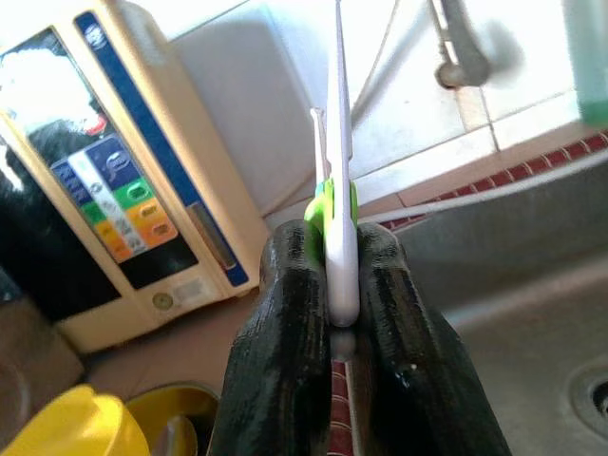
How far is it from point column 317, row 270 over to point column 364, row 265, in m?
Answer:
0.010 meters
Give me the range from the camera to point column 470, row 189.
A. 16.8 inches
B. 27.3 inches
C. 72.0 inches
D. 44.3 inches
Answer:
A.
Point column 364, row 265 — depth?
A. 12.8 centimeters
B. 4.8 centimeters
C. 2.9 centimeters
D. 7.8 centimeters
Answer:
D.
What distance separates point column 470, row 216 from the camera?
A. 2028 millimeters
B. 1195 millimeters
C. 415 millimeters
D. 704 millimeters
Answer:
C.
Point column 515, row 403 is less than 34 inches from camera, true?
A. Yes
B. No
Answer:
A.
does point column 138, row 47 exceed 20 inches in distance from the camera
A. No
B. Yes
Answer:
A.
